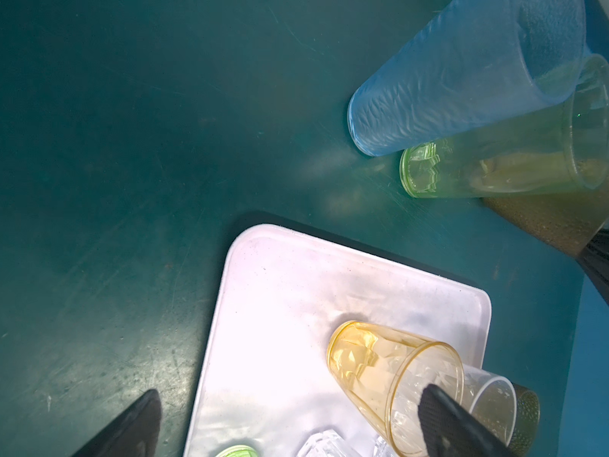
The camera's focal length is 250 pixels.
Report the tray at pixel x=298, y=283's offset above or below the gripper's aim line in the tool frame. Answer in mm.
The up/down move of the end effector in its own frame that lines it up with the tray at pixel x=298, y=283 is 42 mm down.
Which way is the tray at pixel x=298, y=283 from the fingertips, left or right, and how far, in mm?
About 11 mm right.
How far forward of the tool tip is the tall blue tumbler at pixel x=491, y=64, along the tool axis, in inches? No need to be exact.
Close to 4 in.
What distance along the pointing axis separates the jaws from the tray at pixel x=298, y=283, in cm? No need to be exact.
14 cm in the pointing direction.
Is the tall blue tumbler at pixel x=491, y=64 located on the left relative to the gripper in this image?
No.
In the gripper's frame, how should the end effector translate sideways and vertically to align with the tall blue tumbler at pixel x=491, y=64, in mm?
Move the gripper 111 mm right and 111 mm up.
